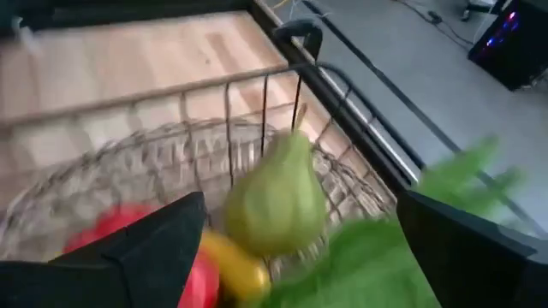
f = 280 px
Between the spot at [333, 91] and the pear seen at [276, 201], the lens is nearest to the pear seen at [276, 201].
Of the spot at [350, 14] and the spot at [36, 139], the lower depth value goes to the spot at [36, 139].
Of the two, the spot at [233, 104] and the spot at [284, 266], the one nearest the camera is the spot at [284, 266].
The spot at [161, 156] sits 27.7 cm from the camera.
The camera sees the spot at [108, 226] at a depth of 14.2 cm.
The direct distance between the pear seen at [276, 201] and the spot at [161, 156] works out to 15.3 cm.
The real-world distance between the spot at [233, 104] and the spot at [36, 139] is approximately 19.9 cm.
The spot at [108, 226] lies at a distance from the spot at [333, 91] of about 30.7 cm.
